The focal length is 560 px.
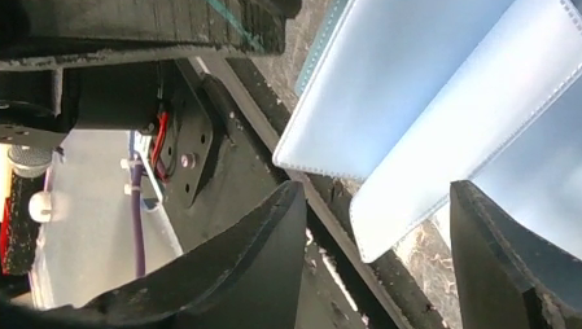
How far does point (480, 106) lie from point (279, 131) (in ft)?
0.59

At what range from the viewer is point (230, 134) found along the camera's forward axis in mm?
351

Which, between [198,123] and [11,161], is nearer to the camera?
[198,123]

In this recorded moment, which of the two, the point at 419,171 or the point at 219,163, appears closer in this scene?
the point at 419,171

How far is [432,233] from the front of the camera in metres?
0.21

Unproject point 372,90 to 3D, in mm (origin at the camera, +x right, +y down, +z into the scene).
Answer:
(23, -21, 155)

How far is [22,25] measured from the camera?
0.16 m

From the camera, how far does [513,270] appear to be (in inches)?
3.25

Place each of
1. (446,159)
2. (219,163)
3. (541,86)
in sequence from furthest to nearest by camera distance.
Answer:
(219,163), (446,159), (541,86)

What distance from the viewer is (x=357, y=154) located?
0.552 feet

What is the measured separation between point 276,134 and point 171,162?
0.13 m

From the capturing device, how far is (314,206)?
0.29m

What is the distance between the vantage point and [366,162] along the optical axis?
0.17 m

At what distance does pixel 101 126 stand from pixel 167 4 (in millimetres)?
266

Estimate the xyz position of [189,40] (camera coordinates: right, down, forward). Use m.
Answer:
(-0.027, -0.035, 0.160)

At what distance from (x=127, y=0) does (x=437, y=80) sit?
0.282 ft

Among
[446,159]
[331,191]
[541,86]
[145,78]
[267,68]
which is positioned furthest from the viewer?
[145,78]

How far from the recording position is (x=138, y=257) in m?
0.46

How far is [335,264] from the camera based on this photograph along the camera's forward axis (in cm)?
26.4

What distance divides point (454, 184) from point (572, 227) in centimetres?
4.7

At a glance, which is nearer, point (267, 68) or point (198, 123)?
point (267, 68)

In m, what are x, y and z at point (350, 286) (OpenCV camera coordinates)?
(0.028, 0.055, 0.255)

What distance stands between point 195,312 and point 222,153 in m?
0.29
